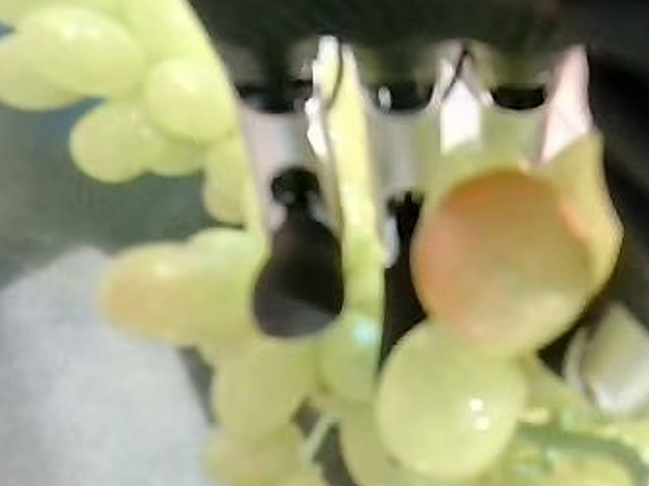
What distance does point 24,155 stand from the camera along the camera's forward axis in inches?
7.34

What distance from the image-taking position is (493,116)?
113mm

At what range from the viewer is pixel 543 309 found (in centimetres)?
8.7

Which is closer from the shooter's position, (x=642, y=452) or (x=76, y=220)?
(x=642, y=452)

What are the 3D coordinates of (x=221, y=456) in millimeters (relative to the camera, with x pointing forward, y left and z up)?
(141, 24, -49)

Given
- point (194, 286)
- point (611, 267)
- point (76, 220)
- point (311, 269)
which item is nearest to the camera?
point (611, 267)

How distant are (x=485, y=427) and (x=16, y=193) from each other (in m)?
0.137

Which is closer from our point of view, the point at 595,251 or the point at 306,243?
the point at 595,251

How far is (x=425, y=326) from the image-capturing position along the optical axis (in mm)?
105

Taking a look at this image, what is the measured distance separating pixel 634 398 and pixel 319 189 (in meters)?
0.066

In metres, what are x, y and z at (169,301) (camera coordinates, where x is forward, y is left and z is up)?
(0.136, 0.032, -0.013)

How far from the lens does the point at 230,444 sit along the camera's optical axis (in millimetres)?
141

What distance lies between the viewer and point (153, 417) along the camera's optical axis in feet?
0.527

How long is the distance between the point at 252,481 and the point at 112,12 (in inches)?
5.19

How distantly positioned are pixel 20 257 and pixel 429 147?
4.24 inches

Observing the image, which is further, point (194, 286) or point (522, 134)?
point (194, 286)

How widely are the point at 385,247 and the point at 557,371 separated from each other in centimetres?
4.7

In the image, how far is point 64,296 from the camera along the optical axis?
168mm

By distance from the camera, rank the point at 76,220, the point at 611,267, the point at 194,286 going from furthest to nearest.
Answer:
the point at 76,220 > the point at 194,286 > the point at 611,267

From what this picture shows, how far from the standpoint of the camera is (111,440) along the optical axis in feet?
0.494

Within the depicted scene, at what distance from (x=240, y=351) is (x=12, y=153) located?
88mm

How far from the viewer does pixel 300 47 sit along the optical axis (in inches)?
3.71

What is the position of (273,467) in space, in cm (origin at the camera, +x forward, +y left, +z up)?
(13.7, 1.2, -5.1)
